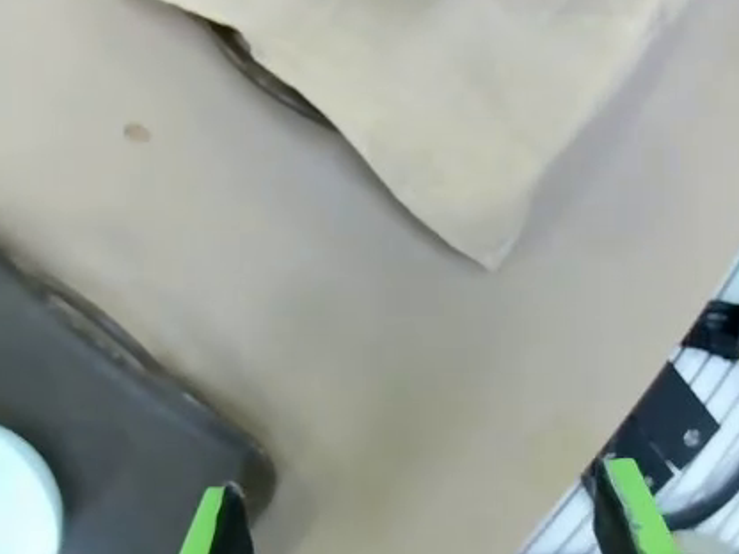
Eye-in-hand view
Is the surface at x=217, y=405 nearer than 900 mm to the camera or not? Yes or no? Yes.
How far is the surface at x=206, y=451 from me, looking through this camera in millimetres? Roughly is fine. 377
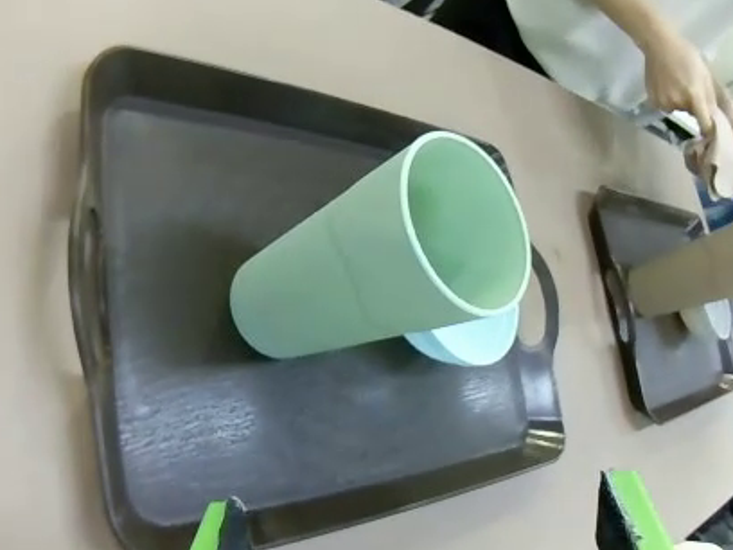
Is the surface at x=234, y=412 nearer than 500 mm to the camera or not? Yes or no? Yes.
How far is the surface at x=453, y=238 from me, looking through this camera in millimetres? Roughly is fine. 336
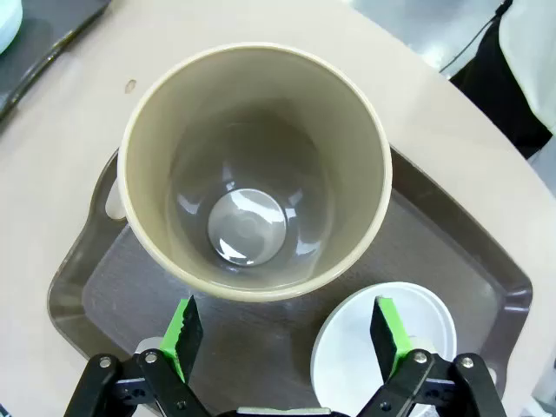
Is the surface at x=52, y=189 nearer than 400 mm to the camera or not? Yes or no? Yes.
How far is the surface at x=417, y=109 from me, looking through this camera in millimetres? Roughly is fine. 295
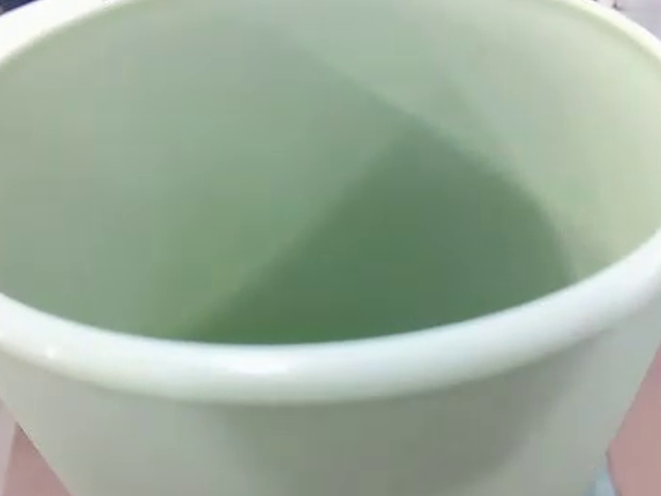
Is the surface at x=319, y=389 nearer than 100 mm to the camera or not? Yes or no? Yes.
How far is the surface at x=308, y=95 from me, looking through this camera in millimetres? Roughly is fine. 117
